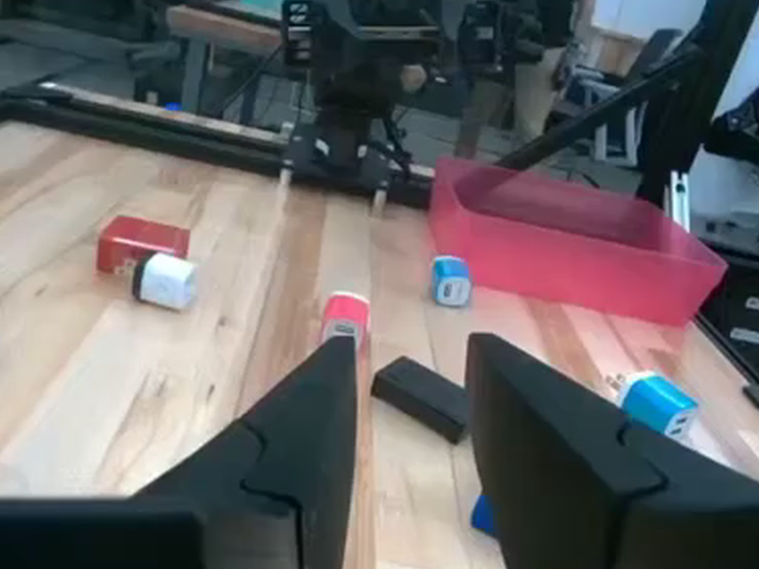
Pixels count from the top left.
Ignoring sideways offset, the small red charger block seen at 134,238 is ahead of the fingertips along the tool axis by 13.6 in.
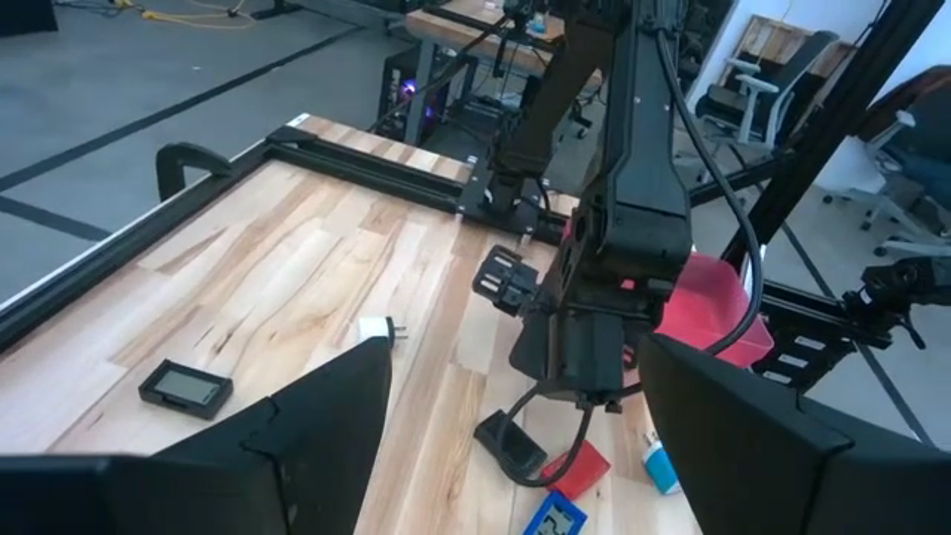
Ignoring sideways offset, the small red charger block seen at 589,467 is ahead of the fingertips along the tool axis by 10.1 in.
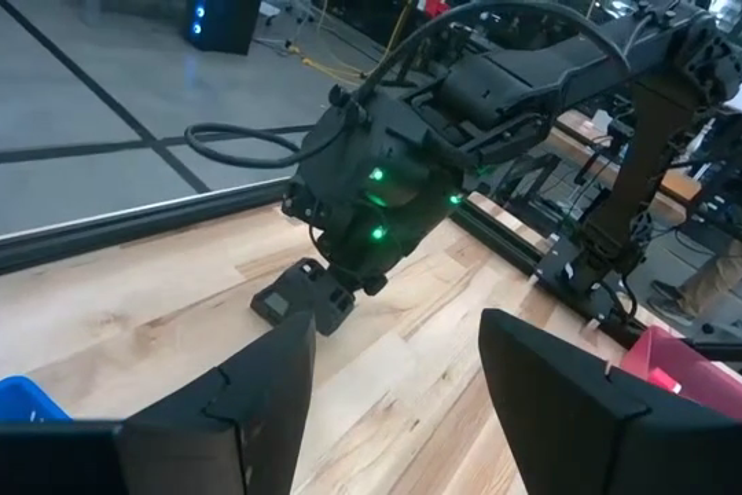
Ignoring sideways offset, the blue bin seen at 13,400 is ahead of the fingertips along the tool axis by 4.0 in.
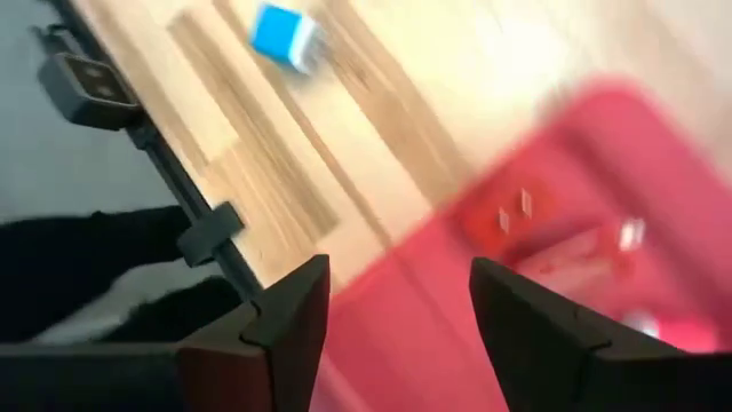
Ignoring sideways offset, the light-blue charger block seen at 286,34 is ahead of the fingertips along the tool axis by 6.8 in.
